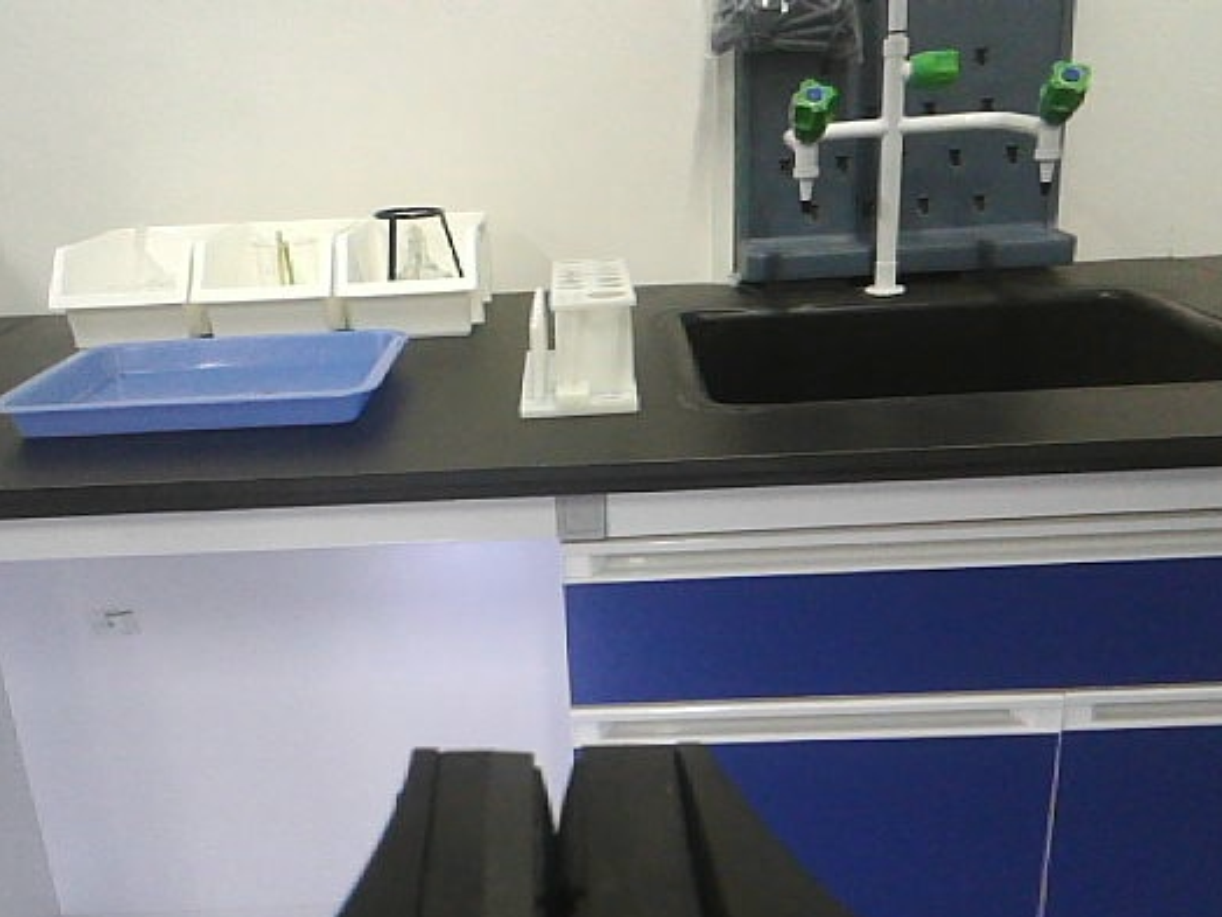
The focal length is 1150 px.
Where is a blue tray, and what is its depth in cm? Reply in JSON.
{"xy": [308, 362], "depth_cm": 117.5}
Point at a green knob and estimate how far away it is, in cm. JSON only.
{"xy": [1064, 87], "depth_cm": 109.1}
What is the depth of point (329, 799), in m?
1.409
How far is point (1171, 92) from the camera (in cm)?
144.9
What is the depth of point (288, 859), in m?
1.444
